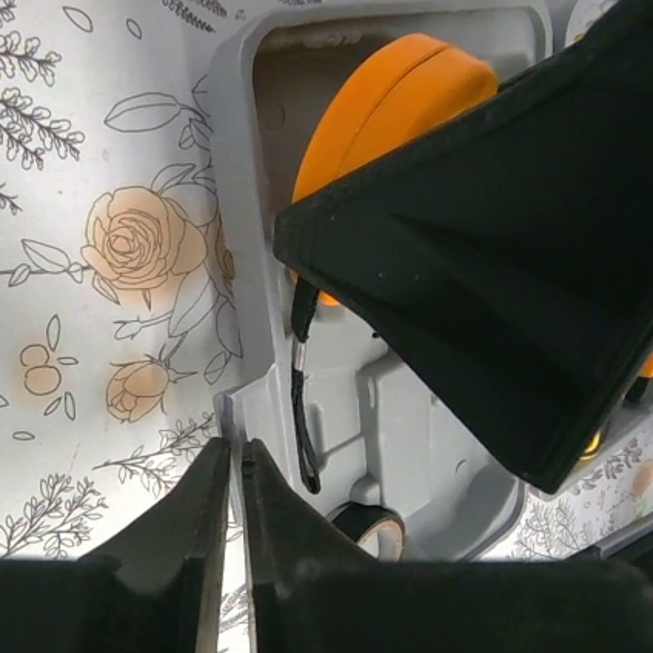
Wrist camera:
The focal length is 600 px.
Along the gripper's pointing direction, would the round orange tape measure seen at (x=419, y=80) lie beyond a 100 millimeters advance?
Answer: no
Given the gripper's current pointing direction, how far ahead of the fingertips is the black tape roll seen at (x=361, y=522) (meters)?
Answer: The black tape roll seen at (x=361, y=522): 0.010 meters.
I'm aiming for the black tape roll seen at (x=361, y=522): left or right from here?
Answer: The black tape roll seen at (x=361, y=522)? right.
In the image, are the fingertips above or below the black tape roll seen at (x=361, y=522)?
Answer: In the image, the fingertips are above the black tape roll seen at (x=361, y=522).
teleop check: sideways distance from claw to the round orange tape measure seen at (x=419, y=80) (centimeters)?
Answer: Roughly 3.9 centimeters to the right for the round orange tape measure seen at (x=419, y=80).
